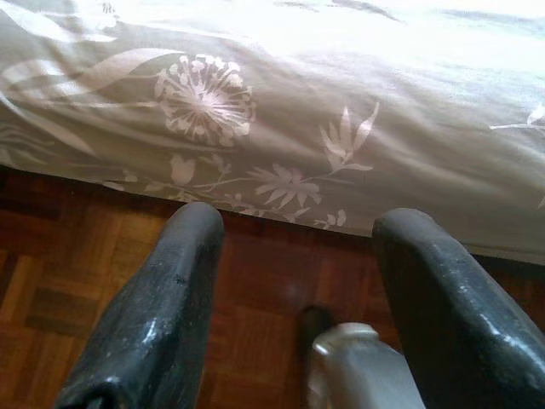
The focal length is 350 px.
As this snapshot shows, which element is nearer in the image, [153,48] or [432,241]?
[432,241]

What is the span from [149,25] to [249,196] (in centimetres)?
21.3

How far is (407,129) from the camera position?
289 millimetres

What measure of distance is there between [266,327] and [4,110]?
1.760 ft

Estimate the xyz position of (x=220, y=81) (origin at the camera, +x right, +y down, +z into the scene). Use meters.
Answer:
(-0.044, -0.106, 0.295)

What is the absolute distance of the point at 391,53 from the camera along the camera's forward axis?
11.05 inches

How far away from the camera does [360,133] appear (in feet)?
0.971

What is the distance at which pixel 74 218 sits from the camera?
27.25 inches

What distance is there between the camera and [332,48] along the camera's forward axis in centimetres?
28.3

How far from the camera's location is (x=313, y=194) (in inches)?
15.66

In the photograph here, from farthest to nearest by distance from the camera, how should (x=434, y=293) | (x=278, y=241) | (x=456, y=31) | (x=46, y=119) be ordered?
(x=278, y=241)
(x=46, y=119)
(x=456, y=31)
(x=434, y=293)

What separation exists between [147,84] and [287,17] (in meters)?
0.135

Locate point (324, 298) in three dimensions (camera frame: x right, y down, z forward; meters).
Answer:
(0.105, 0.188, 0.675)

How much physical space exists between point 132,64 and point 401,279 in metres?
0.298

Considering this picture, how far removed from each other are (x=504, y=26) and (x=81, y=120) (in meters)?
0.390

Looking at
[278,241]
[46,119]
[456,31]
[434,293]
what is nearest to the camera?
[434,293]

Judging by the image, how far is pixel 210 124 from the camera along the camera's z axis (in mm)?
316

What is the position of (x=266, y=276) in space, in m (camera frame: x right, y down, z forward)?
(-0.012, 0.145, 0.683)

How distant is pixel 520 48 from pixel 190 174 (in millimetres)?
335

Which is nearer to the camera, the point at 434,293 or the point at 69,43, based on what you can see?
the point at 434,293

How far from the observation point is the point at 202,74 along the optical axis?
11.59 inches

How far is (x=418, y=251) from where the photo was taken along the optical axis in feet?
0.250

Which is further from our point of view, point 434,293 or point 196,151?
point 196,151
